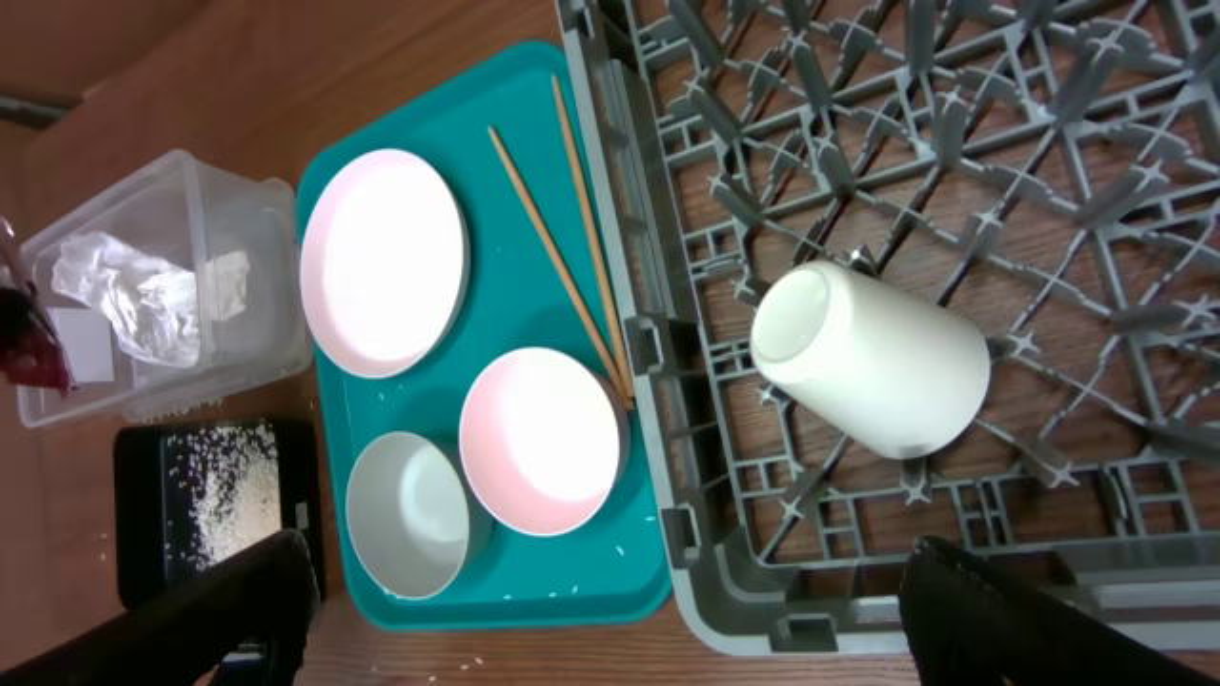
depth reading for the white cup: 0.250 m
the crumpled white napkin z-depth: 0.589 m
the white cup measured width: 0.066 m
